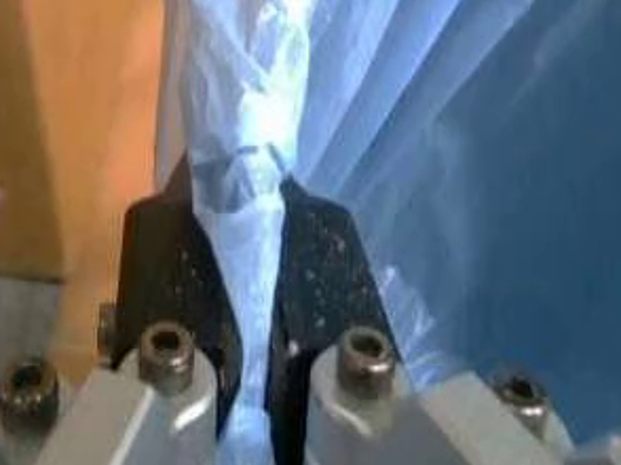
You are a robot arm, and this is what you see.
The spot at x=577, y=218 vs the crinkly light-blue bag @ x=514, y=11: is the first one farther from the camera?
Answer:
yep
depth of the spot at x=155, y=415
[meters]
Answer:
0.082 m
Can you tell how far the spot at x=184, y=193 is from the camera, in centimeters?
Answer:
11.7 cm
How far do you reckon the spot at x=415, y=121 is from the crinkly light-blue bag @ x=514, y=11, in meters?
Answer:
0.038 m
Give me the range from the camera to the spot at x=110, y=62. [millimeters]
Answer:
569 mm
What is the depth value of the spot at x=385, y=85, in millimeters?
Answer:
198 mm
